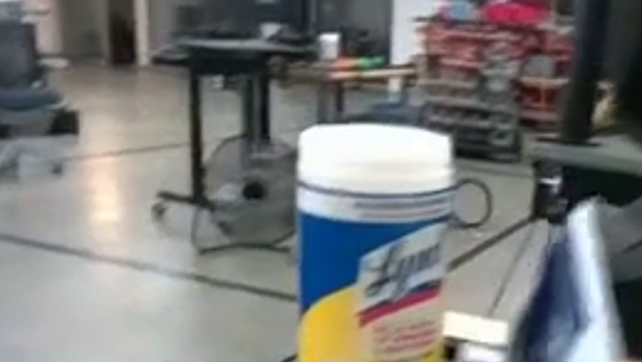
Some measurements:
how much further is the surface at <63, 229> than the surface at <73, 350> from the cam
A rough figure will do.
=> 1.6 meters
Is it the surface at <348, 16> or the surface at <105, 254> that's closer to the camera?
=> The surface at <105, 254>
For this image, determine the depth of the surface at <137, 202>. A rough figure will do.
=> 5.2 meters
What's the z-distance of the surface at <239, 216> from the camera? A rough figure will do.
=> 4.3 meters
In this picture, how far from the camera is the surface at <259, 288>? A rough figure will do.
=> 3.7 meters
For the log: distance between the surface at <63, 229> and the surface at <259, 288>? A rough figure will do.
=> 1.4 meters
